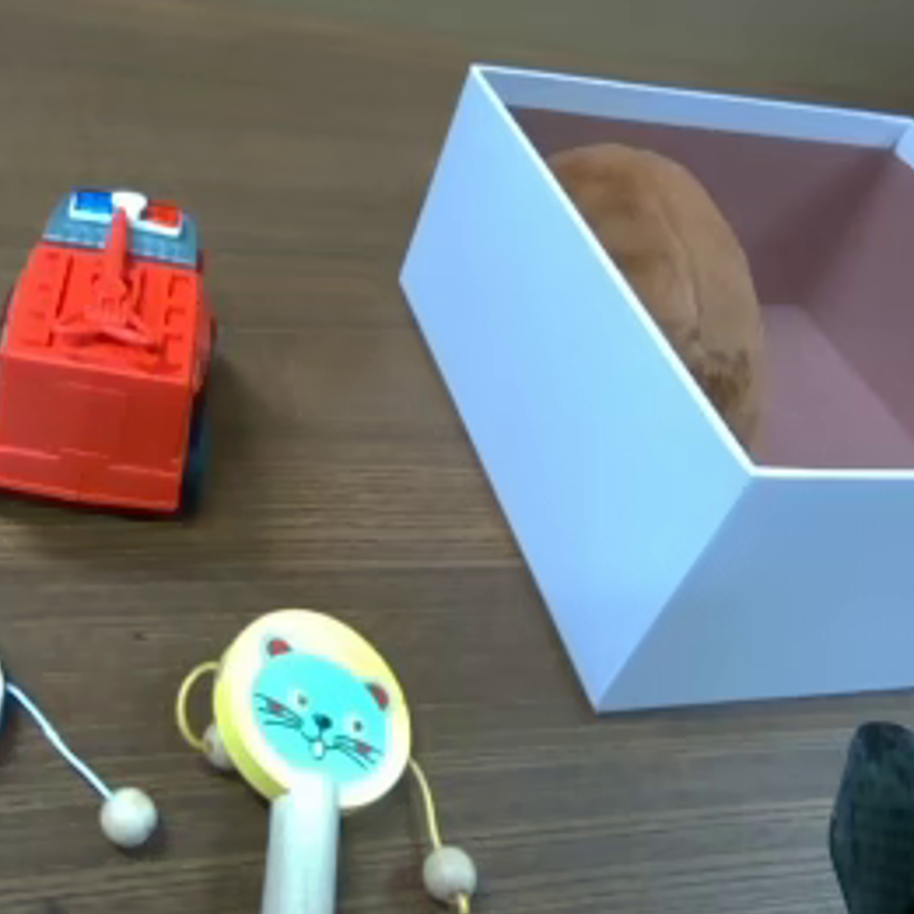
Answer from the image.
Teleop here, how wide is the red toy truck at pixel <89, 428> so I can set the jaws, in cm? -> 5.0
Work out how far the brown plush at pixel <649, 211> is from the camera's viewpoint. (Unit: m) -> 0.347
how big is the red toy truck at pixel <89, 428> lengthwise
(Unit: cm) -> 8.2
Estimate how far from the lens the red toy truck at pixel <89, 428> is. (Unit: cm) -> 28.0
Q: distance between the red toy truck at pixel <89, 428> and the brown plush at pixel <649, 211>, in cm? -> 18.3
